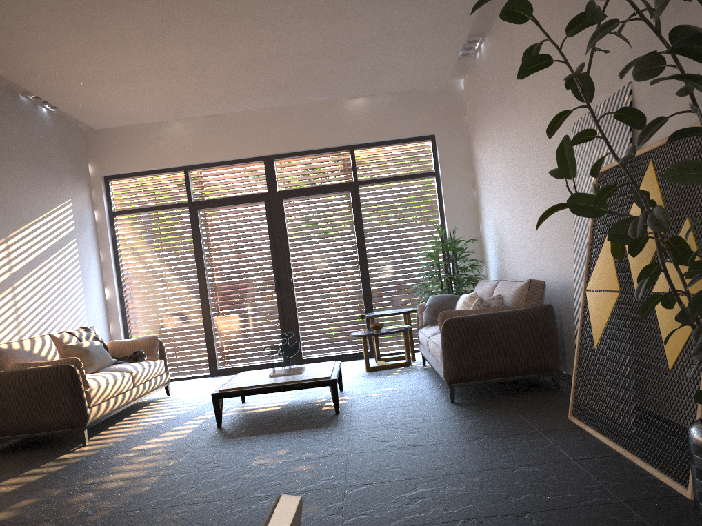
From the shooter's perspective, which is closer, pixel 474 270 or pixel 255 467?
pixel 255 467

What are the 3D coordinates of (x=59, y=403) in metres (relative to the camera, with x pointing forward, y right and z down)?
(4.87, -2.35, 1.13)

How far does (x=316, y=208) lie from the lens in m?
8.45

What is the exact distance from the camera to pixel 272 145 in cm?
830

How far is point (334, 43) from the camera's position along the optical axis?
615 centimetres

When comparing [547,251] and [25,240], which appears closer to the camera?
[547,251]

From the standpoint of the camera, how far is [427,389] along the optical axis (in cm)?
555

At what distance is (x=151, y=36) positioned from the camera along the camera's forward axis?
5.49 m

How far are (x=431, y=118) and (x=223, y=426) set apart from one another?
510cm

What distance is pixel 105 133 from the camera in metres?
8.34

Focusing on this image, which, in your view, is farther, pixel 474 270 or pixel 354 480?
pixel 474 270

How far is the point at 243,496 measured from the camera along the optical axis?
126 inches

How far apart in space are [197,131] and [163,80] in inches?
69.7

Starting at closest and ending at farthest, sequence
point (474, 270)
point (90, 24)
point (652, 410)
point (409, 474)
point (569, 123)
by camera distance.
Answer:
point (652, 410) < point (409, 474) < point (569, 123) < point (90, 24) < point (474, 270)

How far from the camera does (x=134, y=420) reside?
5.75 metres

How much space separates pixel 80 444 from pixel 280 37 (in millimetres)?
4036

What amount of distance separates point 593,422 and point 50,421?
409 centimetres

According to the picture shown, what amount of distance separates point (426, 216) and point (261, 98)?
2665 mm

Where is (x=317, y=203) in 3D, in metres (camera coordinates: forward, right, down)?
(8.45, -0.46, -0.82)

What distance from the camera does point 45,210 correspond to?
275 inches

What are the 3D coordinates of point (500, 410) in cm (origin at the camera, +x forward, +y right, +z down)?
(443, 110, 108)

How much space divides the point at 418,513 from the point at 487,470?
621mm

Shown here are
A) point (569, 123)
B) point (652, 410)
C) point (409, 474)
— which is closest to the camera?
point (652, 410)
